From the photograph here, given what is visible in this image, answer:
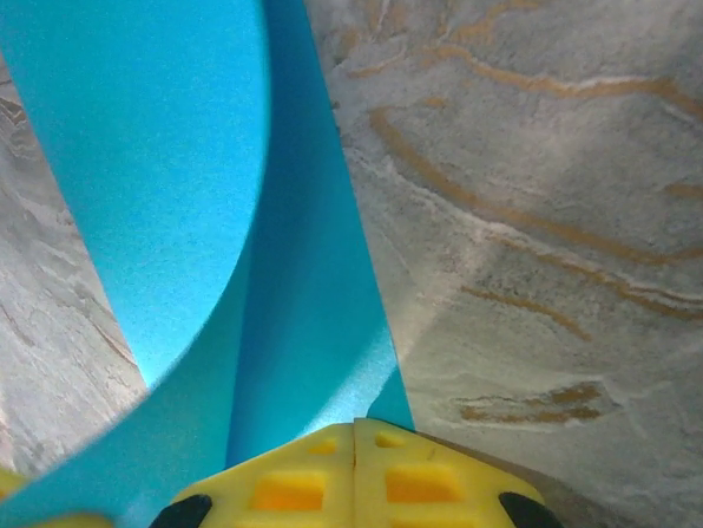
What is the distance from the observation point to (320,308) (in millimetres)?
88

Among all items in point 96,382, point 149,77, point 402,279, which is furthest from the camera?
point 96,382

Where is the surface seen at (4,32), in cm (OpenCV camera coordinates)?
(-9.8, -6.5, 13.0)

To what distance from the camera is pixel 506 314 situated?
67 mm

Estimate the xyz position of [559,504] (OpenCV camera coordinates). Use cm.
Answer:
(3.3, 3.8, 7.1)

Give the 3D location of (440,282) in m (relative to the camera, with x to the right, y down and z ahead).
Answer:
(0.014, 0.003, 0.072)

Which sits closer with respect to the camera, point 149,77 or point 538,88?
point 538,88

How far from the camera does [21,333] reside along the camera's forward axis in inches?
8.46

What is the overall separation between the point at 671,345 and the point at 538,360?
17mm

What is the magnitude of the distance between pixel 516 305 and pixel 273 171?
0.05m

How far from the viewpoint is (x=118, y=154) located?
11.3cm

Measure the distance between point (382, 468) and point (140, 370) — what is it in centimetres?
10.6

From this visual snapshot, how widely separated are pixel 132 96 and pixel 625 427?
0.11 meters

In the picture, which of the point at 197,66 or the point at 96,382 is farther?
the point at 96,382

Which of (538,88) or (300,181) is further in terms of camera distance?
(300,181)

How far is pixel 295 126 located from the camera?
0.256ft

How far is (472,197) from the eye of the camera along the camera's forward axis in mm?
64

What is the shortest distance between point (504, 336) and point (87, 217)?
0.12 m

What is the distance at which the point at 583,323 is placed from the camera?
0.06m

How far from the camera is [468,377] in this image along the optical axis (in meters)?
0.07

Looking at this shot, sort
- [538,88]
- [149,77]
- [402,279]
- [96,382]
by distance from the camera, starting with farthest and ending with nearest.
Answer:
[96,382] > [149,77] > [402,279] > [538,88]

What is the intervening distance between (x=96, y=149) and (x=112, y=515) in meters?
0.09

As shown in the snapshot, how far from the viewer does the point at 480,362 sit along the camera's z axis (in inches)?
2.82
